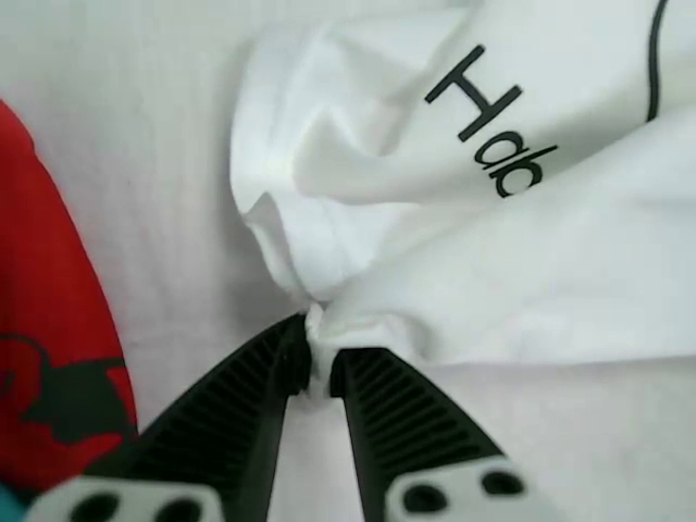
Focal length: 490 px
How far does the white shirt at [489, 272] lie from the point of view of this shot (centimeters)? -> 12.6
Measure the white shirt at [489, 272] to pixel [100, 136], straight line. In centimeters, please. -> 12.3
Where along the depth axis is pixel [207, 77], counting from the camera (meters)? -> 0.147
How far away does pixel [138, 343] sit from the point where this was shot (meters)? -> 0.153
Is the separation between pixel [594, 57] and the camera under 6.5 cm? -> nope
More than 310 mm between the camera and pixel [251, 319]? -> nope
